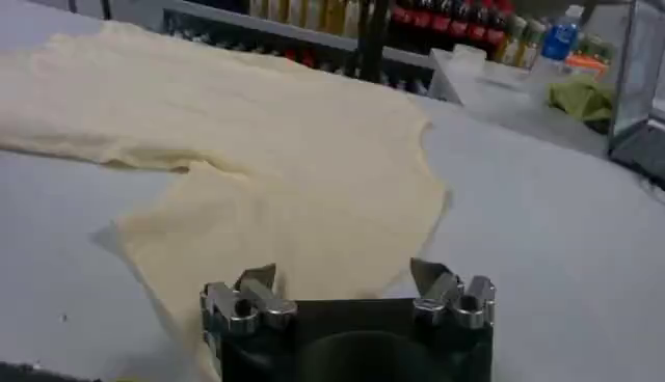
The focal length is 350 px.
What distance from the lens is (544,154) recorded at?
1.801 ft

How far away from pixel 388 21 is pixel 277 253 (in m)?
1.200

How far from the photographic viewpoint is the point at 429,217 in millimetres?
334

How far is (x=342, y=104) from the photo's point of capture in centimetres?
53.5

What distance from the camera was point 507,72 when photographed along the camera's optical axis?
1077mm

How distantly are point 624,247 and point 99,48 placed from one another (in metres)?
0.746

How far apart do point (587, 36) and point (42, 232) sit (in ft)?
5.525

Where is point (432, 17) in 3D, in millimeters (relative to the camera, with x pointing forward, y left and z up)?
(1272, -357, 671)

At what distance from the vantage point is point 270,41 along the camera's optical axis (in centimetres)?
152.8

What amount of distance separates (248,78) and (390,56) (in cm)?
91.4

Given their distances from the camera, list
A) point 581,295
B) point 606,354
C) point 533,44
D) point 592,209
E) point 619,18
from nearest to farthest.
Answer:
point 606,354 → point 581,295 → point 592,209 → point 533,44 → point 619,18

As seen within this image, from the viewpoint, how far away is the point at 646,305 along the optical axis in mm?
292

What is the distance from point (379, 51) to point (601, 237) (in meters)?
1.068

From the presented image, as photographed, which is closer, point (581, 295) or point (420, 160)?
point (581, 295)

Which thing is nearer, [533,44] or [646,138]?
[646,138]

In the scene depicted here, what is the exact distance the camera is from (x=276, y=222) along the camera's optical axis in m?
0.285

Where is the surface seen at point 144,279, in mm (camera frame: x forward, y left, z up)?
(215, 120, -52)

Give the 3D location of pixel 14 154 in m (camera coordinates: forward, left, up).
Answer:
(0.290, 0.274, 0.037)

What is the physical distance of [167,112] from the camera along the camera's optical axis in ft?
1.306

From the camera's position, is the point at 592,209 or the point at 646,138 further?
the point at 646,138

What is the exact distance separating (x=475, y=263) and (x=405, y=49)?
1217 mm

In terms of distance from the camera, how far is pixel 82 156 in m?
0.305

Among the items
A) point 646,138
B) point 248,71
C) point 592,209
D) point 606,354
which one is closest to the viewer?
point 606,354
